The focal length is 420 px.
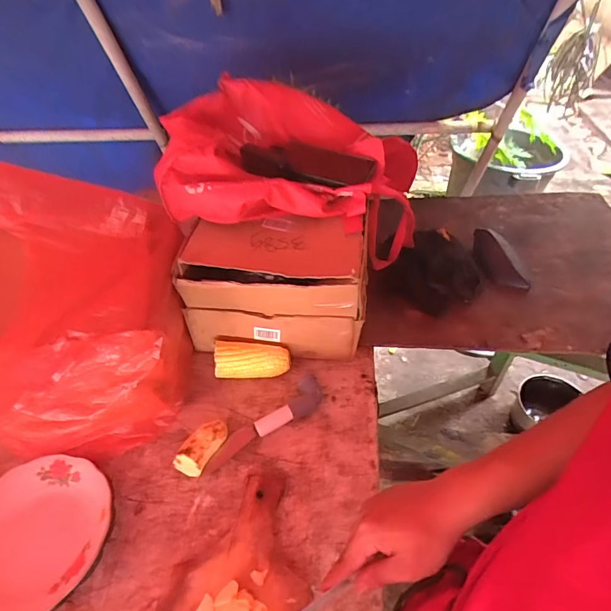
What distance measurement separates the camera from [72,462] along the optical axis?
54.1cm

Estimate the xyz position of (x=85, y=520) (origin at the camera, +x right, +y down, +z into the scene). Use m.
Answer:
(-0.259, 0.253, 0.498)

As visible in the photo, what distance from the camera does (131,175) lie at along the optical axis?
148.1cm

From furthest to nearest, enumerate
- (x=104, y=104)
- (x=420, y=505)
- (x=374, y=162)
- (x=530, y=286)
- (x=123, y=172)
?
(x=123, y=172)
(x=104, y=104)
(x=530, y=286)
(x=374, y=162)
(x=420, y=505)

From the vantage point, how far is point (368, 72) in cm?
90.3

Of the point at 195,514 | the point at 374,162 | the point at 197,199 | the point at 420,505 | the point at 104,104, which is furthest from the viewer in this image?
the point at 104,104

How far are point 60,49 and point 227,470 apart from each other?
1.045 m

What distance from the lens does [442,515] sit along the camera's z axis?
392 millimetres

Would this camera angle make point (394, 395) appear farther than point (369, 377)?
Yes

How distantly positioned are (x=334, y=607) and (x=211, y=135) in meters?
0.629

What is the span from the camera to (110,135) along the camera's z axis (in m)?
1.303

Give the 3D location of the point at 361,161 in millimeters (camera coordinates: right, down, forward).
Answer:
(93, -238, 703)

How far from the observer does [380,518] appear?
41.6cm

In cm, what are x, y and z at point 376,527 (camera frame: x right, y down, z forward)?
(6.9, 21.5, 41.1)

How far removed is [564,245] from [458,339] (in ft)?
1.149

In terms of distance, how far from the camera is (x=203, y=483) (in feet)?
1.800

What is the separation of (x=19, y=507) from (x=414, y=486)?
0.470 m

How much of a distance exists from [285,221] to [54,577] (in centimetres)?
52.8

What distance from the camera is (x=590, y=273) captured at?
2.626 ft

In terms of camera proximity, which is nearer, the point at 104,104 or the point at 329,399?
the point at 329,399

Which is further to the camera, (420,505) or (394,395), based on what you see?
(394,395)

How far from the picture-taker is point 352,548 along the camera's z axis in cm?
42.1

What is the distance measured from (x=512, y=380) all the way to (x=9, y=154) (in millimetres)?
1887
